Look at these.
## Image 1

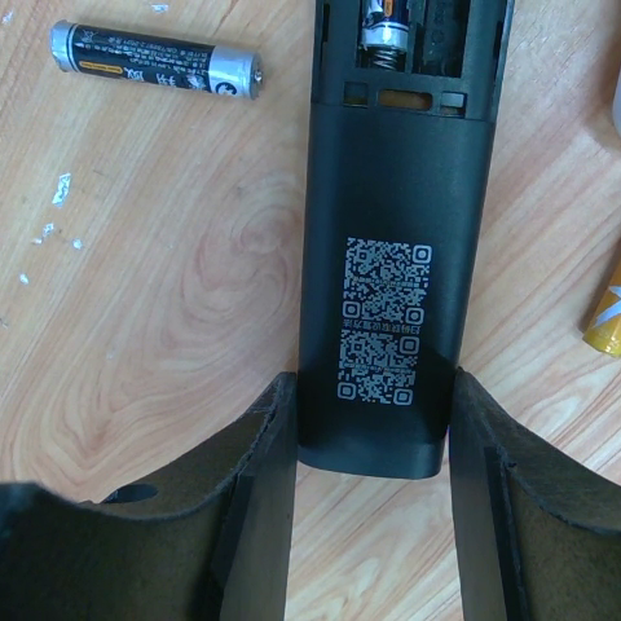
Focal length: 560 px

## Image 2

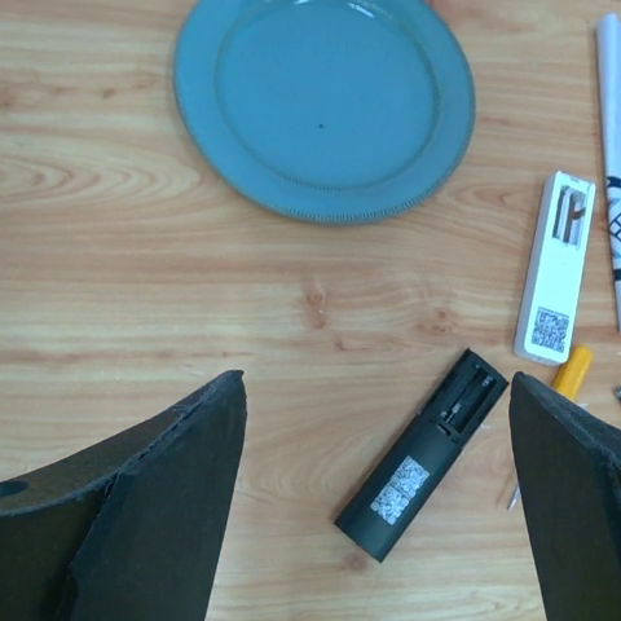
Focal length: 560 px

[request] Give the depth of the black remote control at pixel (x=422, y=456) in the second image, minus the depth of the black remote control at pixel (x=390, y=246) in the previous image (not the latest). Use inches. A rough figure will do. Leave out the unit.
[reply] 10
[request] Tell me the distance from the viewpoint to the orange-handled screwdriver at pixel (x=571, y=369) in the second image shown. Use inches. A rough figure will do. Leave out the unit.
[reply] 16
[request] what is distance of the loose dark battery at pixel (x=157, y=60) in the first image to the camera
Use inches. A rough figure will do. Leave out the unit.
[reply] 5
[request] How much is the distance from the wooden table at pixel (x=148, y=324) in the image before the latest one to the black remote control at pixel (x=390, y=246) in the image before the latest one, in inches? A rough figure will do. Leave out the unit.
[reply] 3
